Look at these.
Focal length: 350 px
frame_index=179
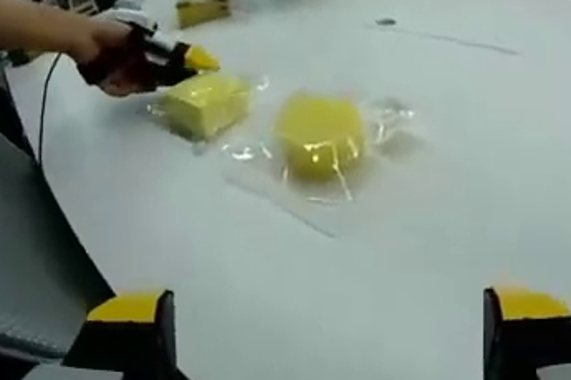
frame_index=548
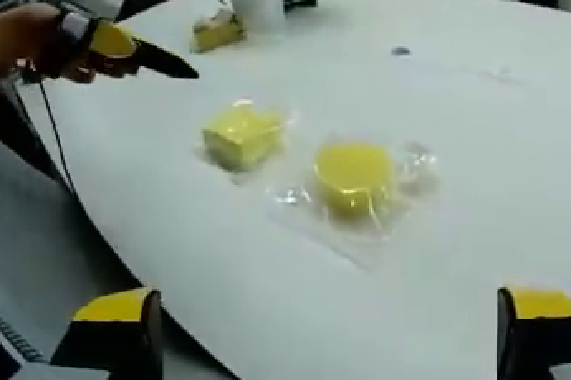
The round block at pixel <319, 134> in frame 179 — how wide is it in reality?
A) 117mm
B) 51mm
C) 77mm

C)

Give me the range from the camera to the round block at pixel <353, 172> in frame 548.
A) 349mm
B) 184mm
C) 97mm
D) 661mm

A)

